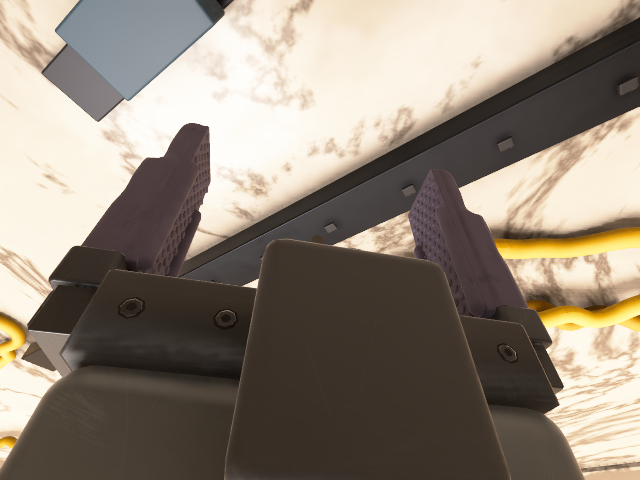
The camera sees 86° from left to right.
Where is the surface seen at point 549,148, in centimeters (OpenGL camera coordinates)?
(21.3, 8.5, -32.0)

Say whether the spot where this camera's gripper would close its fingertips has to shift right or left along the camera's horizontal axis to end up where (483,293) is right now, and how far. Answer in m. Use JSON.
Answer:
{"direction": "right", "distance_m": 0.049}

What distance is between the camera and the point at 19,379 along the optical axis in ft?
2.258

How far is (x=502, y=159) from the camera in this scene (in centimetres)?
29.7

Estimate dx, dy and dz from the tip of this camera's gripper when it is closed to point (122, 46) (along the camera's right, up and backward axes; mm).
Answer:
(-128, 97, -70)

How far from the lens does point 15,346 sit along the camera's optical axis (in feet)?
1.836

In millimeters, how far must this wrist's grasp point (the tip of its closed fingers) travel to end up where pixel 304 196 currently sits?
209

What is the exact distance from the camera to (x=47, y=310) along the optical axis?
0.239 ft

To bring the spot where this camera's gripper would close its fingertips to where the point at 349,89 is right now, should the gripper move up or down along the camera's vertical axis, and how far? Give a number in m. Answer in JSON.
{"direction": "up", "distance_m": 0.095}

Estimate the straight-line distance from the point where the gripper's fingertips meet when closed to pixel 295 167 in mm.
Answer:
189

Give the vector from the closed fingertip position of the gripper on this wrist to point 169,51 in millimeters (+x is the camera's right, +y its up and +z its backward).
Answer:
(-98, 95, -71)

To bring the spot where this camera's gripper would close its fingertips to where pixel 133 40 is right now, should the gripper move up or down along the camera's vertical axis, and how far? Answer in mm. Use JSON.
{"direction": "up", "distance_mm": 99}

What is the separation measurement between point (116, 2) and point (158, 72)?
0.138 feet

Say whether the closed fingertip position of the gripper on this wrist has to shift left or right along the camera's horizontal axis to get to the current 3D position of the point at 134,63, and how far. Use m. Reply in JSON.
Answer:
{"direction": "left", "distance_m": 0.124}

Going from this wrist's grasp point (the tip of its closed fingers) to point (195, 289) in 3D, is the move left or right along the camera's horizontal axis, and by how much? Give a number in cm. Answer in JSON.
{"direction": "left", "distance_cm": 2.5}

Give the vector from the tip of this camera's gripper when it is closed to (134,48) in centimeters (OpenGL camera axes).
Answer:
(-12.1, 9.6, -7.1)

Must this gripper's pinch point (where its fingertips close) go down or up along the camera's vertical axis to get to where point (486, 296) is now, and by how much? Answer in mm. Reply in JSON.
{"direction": "down", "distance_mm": 46}

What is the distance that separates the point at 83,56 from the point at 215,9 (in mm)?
94

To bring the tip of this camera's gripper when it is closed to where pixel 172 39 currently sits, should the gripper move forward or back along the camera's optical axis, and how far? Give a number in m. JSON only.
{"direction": "forward", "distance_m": 0.067}

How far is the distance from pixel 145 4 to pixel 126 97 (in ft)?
0.215
